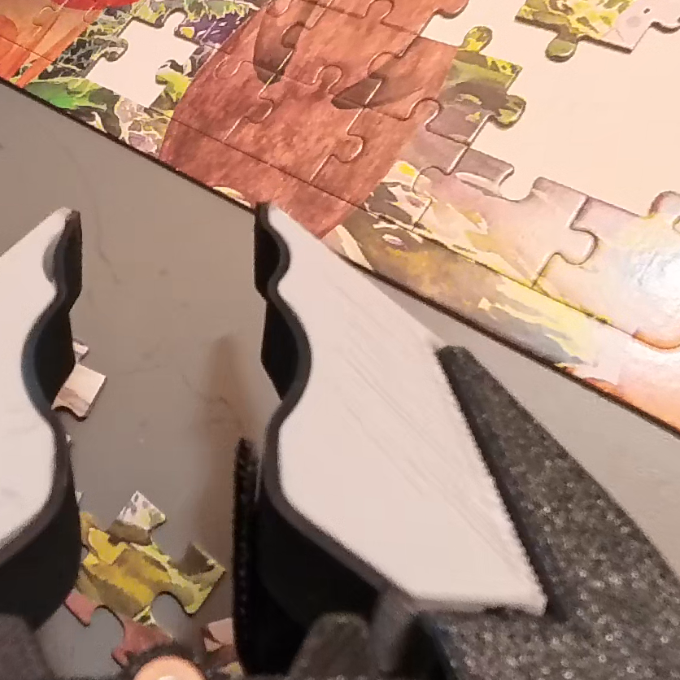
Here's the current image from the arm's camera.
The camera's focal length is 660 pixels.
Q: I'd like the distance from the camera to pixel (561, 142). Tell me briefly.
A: The depth of pixel (561, 142) is 0.202 meters.
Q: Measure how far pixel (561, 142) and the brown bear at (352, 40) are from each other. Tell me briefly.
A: A straight line from pixel (561, 142) to the brown bear at (352, 40) would be 0.074 meters long.
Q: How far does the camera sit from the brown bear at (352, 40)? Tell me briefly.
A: The estimated depth of the brown bear at (352, 40) from the camera is 0.219 meters.
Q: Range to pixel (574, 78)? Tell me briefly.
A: The range from the camera to pixel (574, 78) is 0.208 meters.
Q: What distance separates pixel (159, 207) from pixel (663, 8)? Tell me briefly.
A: As the crow flies, pixel (159, 207) to pixel (663, 8) is 0.160 meters.
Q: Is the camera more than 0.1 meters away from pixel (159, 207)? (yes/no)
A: Yes
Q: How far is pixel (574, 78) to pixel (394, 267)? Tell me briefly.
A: In the real scene, pixel (574, 78) and pixel (394, 267) are separated by 0.079 meters, point to point.
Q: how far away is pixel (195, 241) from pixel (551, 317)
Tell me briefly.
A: The Euclidean distance from pixel (551, 317) to pixel (195, 241) measures 0.101 meters.
